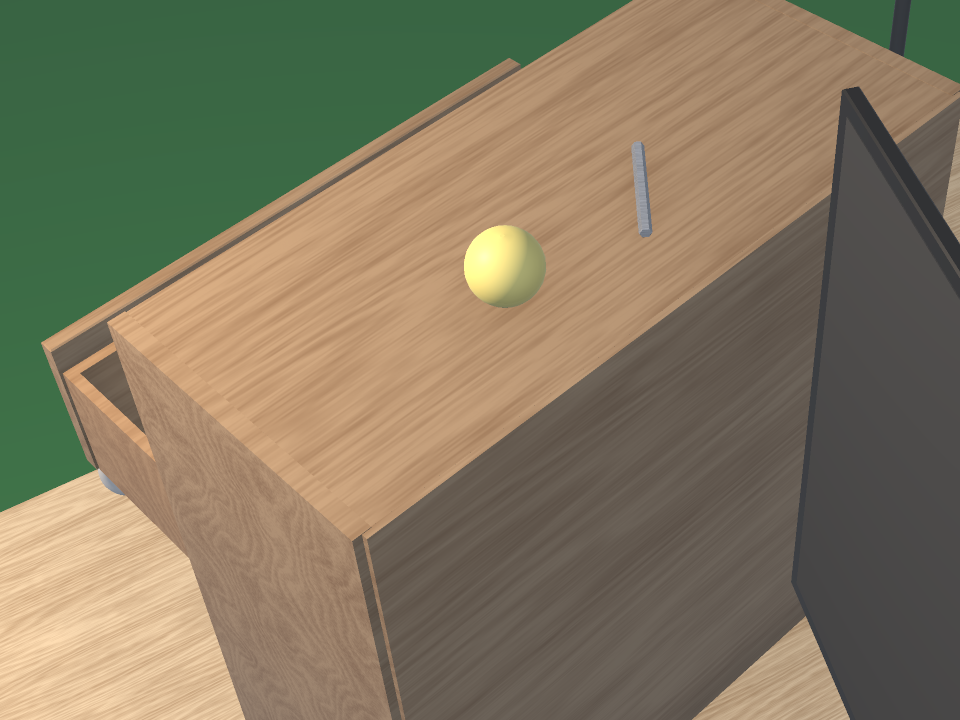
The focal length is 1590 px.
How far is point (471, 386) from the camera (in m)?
0.745
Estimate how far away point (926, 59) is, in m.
3.035
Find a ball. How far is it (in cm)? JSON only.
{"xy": [505, 266], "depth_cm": 75.1}
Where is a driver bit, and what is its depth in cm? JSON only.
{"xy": [641, 189], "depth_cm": 82.4}
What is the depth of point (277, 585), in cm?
81.8
